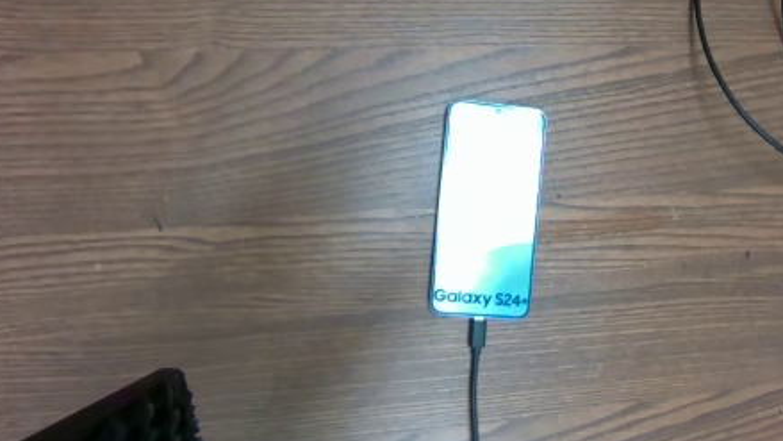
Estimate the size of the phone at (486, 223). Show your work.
True size ≈ 15.7 cm
Opposite edges: (478, 316), (497, 106)
Size in the image = √((497 − 478)² + (316 − 106)²) = 211 px
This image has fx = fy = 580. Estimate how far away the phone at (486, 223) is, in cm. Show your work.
Distance from the camera = focal length × true size ÷ size in the image = 580 × 15.7 ÷ 211 = 43.2 cm
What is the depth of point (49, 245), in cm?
38.5
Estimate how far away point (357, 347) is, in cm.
42.0
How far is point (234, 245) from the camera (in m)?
0.406
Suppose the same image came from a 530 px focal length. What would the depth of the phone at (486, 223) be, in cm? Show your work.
Distance from the camera = focal length × true size ÷ size in the image = 530 × 15.7 ÷ 211 = 39.4 cm
